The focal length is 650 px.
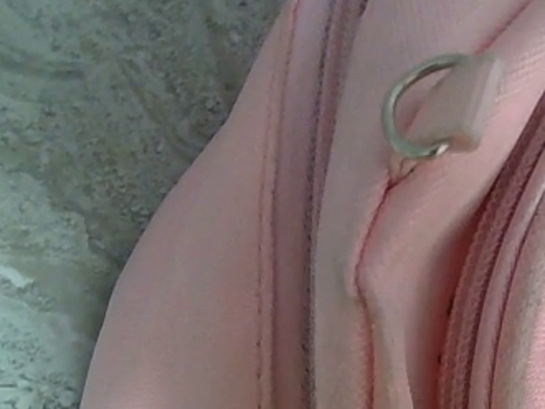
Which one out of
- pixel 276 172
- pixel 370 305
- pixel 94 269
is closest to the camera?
pixel 370 305

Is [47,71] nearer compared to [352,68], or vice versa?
[352,68]

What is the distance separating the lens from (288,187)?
4.09 inches

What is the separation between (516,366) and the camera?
8.3cm

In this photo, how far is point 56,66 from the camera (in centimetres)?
12.2

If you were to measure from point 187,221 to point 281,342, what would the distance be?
29 mm

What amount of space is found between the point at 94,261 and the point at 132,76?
37mm

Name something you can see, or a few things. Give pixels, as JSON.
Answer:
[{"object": "metal D-ring", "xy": [426, 106]}]

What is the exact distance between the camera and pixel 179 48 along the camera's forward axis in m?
0.133

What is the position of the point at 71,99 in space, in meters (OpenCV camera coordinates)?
(-0.036, -0.018, 0.125)

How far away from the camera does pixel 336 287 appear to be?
0.269 ft

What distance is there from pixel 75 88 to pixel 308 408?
7.1 cm

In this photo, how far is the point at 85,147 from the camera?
12.8 centimetres

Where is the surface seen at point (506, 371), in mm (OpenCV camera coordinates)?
(32, 23, 83)

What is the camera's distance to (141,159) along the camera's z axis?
0.439 ft

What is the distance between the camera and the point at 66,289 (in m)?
0.132

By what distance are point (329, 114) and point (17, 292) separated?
0.069 metres

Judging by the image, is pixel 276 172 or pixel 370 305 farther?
pixel 276 172
